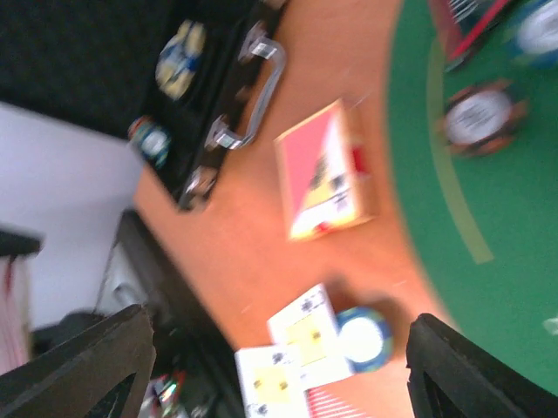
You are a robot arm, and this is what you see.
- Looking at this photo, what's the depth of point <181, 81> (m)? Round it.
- Its depth is about 0.44 m.
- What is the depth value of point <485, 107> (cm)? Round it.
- Roughly 18 cm.
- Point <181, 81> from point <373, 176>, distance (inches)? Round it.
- Around 12 in.
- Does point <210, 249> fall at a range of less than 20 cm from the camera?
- no
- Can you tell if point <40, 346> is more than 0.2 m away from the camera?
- yes
